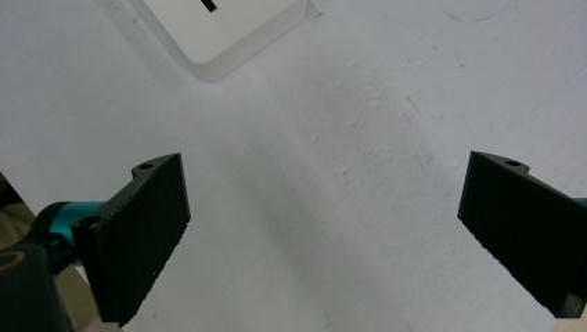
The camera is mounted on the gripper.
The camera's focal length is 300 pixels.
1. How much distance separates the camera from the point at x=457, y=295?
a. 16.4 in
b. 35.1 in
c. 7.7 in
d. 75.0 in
c. 7.7 in
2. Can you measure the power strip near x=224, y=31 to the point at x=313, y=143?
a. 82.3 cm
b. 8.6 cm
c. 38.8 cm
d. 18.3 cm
b. 8.6 cm
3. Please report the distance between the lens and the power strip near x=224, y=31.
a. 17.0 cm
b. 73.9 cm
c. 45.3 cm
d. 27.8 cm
a. 17.0 cm
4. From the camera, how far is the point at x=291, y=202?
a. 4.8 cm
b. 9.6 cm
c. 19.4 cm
c. 19.4 cm
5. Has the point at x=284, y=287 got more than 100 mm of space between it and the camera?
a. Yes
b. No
a. Yes
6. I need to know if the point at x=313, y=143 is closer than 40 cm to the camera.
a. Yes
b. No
a. Yes
